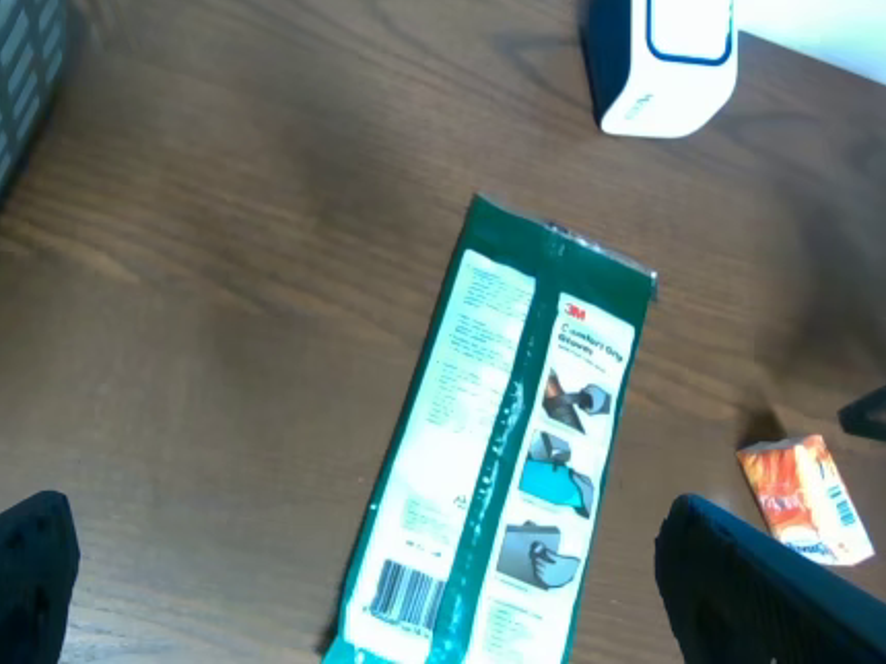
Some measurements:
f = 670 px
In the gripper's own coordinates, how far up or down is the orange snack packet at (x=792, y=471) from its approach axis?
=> Down 20.9 cm
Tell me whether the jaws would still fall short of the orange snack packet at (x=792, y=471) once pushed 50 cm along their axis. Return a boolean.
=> False
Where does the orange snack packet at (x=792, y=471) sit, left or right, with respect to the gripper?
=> Right
